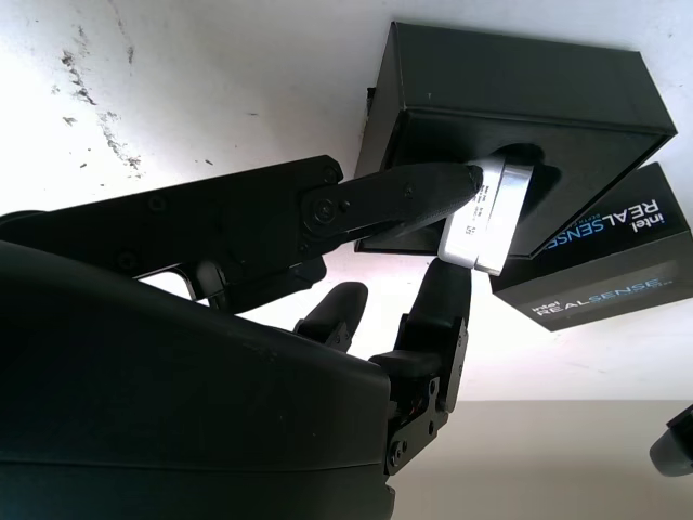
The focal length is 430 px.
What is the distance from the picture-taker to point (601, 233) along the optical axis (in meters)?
0.192

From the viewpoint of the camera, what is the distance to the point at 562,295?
8.40 inches

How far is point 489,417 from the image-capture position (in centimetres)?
68.5

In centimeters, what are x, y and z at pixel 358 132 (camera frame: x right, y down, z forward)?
(0.1, -5.1, 17.0)

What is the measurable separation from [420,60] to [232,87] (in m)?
0.068

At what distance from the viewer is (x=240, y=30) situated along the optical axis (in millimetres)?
133

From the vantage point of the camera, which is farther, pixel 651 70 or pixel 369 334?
pixel 369 334

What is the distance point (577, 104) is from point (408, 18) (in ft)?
0.189

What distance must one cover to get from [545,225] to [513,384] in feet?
1.262

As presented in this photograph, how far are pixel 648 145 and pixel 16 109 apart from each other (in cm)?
22.0

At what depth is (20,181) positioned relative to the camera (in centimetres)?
19.0

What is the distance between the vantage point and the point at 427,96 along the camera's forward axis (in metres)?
0.117

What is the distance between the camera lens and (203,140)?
171 millimetres

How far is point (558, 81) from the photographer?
12.9cm

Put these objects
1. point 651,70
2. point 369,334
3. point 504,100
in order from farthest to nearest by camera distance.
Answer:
point 369,334
point 651,70
point 504,100

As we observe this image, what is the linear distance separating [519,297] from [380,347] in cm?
18.5

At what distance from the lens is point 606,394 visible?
0.559m

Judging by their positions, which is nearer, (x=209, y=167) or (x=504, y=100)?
(x=504, y=100)

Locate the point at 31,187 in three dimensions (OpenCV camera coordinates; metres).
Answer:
(-0.149, -0.034, 0.194)

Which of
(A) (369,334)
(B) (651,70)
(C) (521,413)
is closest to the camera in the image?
(B) (651,70)

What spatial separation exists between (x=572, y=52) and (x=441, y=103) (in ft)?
0.187

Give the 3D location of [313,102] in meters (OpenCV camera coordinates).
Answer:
(-0.016, -0.058, 0.157)
